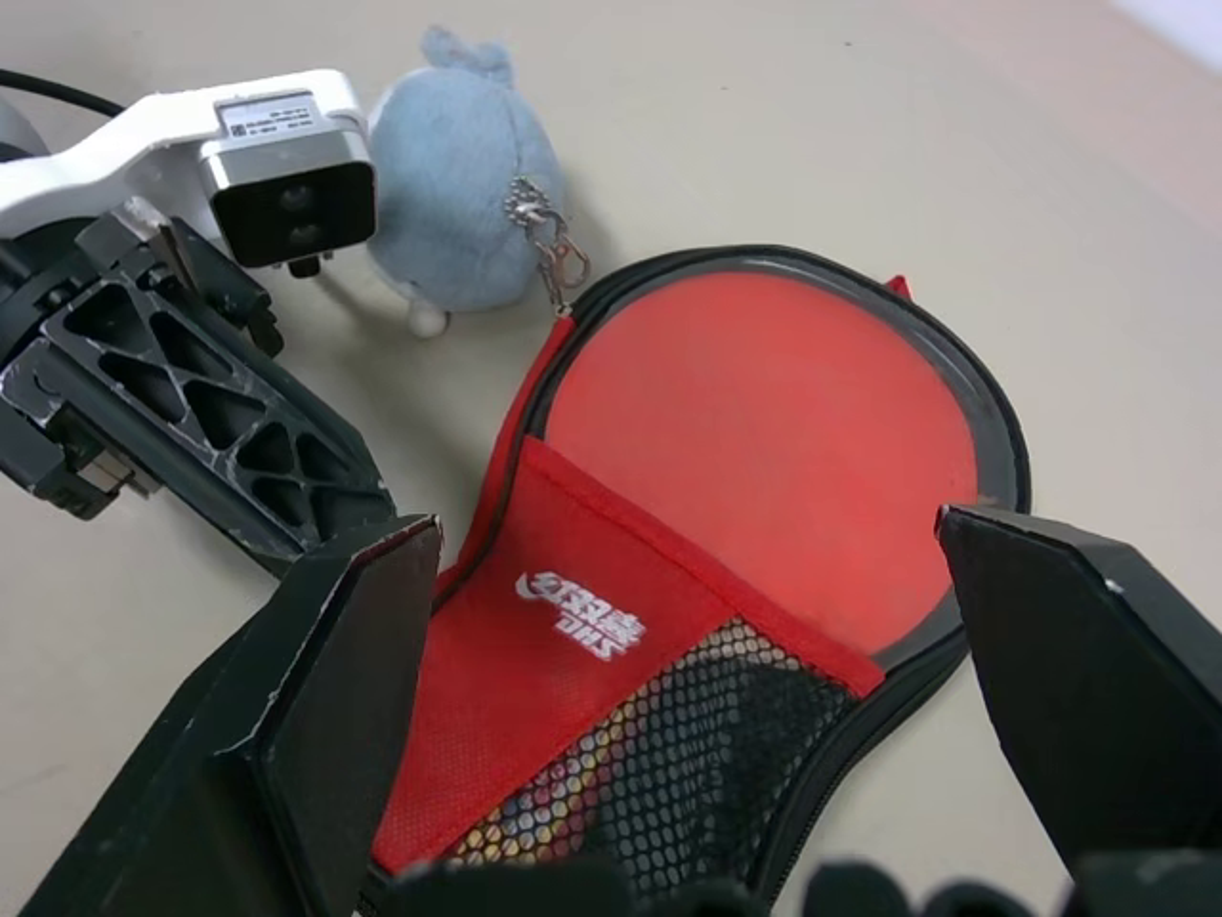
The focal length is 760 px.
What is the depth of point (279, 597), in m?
0.072
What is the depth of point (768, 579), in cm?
23.8
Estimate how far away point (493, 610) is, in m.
0.211
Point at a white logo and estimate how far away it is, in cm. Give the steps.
Position in the image: (596, 625)
Endpoints: (517, 581), (630, 645)
Size in pixels = √((630 - 517)² + (645 - 581)²) = 130 px
Physical size ≈ 3.7 cm
Depth = focal length × physical size / size in pixels = 760 × 3.7 / 130 = 21.6 cm
